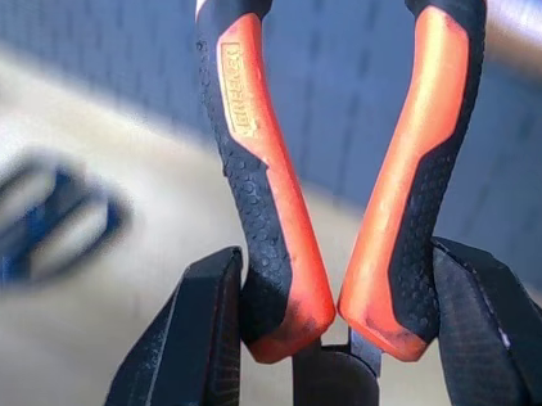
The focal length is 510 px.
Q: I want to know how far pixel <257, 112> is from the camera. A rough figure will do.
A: 4 inches
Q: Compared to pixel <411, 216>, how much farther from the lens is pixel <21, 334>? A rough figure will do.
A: 6 inches
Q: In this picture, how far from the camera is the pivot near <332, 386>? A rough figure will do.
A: 4 inches
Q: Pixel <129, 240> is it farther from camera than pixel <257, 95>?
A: Yes
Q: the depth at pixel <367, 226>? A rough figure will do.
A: 3 inches
